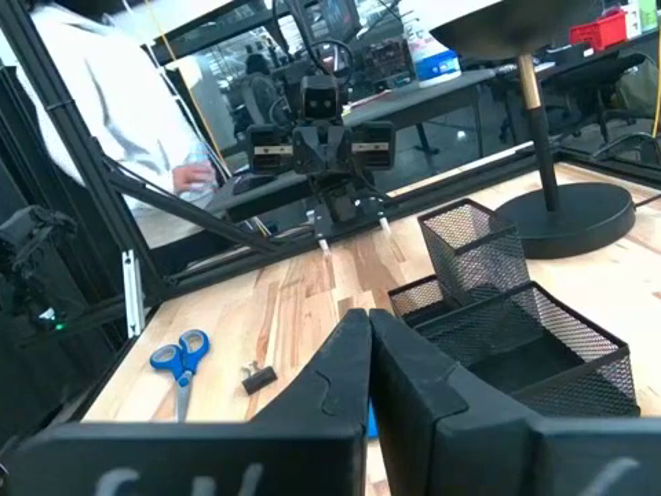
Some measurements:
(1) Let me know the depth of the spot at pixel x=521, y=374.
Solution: approx. 0.334 metres
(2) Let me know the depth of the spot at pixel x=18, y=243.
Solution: approx. 0.728 metres
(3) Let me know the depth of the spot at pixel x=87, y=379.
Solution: approx. 2.609 metres
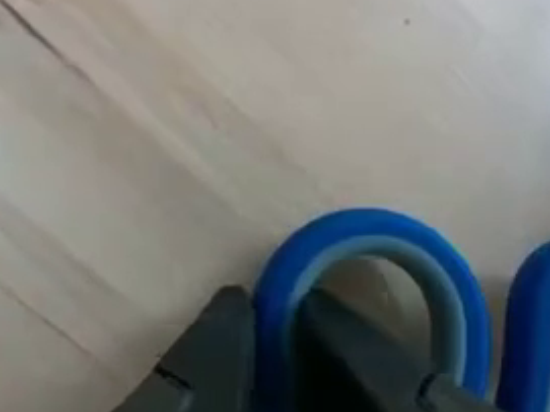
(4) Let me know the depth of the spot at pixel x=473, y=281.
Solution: approx. 0.109 metres
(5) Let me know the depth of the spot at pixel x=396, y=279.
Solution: approx. 0.115 metres
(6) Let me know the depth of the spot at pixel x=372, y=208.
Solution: approx. 0.116 metres
